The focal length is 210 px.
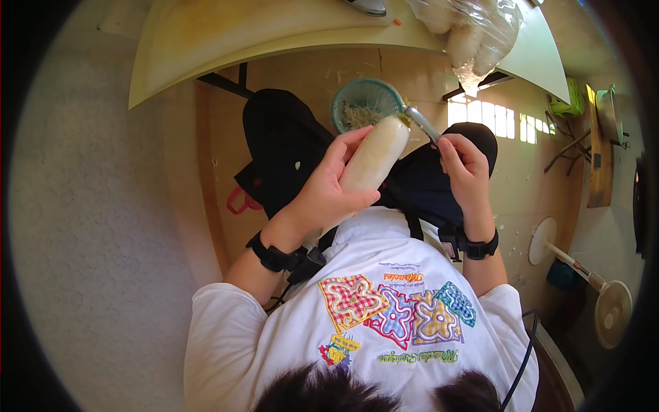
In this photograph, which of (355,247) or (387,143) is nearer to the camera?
(387,143)

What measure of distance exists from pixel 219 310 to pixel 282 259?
0.117m

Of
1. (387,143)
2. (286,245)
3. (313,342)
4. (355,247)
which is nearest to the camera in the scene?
(313,342)

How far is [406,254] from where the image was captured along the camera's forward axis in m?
0.290

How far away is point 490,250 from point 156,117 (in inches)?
44.11

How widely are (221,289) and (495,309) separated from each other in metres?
0.419

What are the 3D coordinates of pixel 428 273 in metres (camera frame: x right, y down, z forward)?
(0.137, 0.093, 0.256)

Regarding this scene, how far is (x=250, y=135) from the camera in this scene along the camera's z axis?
45.8cm

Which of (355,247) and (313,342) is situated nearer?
(313,342)

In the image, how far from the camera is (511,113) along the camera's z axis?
0.808 meters

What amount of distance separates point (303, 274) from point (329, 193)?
0.143 metres

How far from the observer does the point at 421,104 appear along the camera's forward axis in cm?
92.9

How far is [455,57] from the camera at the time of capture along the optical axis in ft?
0.591

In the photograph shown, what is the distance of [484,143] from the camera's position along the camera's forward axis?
44.3 cm

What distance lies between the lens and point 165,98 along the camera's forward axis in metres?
0.628

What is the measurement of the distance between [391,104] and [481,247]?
63.9cm

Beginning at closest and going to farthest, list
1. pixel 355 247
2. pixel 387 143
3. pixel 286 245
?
pixel 387 143 < pixel 286 245 < pixel 355 247

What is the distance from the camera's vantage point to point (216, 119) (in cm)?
103.8

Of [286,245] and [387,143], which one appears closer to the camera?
[387,143]

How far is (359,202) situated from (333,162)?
0.185 ft

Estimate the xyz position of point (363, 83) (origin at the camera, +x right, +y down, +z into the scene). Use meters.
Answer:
(0.127, -0.449, 0.669)

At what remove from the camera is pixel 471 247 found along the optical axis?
0.270m

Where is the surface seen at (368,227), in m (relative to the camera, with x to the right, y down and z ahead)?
(0.063, 0.034, 0.330)
